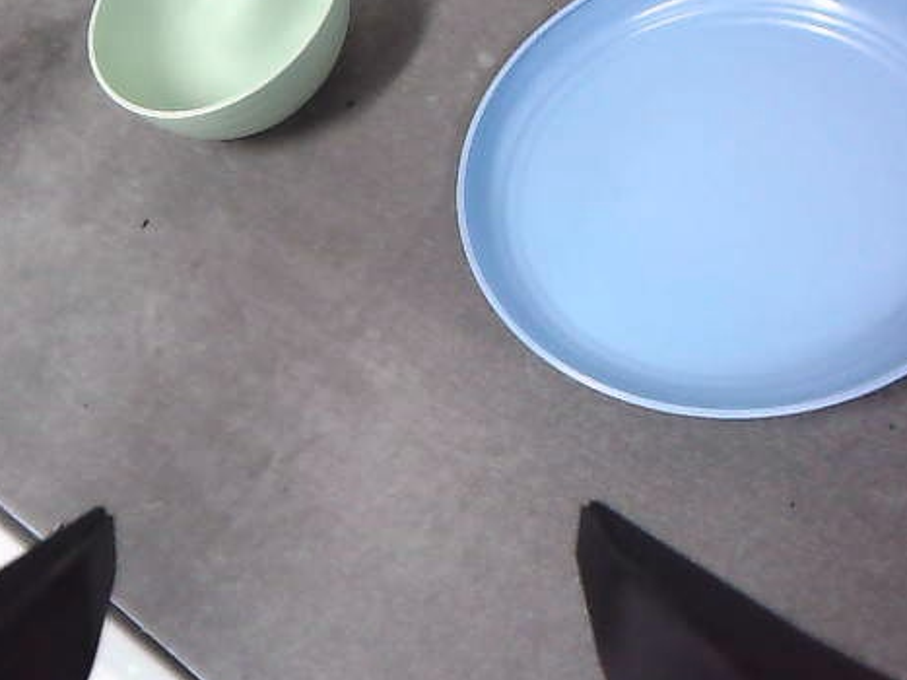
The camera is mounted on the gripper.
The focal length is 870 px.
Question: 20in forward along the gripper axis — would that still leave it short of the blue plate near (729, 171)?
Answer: no

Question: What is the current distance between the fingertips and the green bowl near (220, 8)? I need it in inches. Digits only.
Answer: 16.1

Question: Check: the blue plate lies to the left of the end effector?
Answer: no

